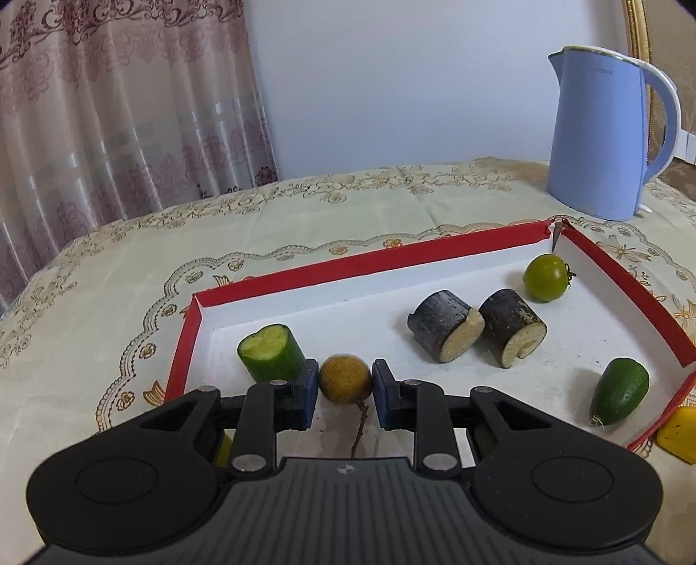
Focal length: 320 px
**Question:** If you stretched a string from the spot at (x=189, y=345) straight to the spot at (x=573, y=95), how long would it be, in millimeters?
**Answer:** 497 mm

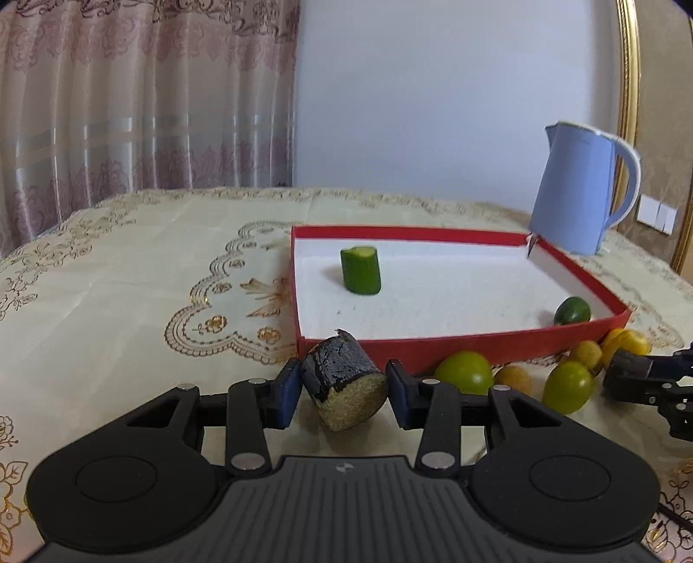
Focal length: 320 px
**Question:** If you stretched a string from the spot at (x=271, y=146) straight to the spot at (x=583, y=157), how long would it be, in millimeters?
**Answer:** 1154 mm

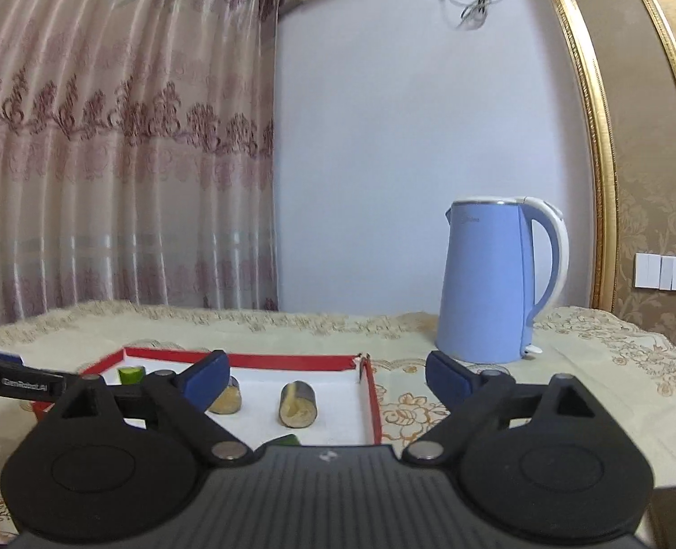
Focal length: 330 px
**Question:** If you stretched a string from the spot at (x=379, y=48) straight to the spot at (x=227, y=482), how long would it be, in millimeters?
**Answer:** 1405 mm

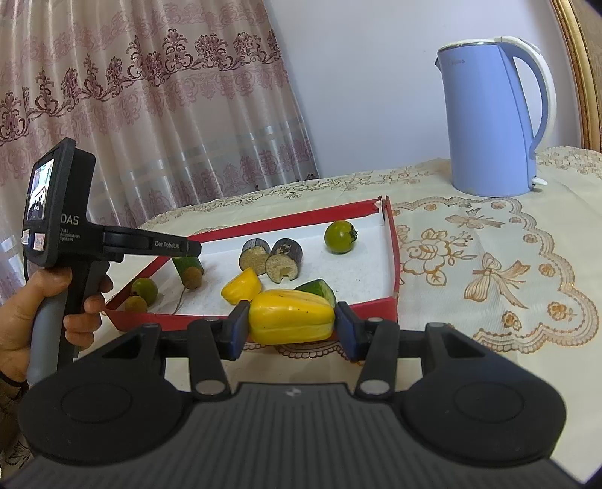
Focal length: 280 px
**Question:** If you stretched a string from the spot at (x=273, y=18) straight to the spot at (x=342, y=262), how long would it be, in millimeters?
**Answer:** 1426 mm

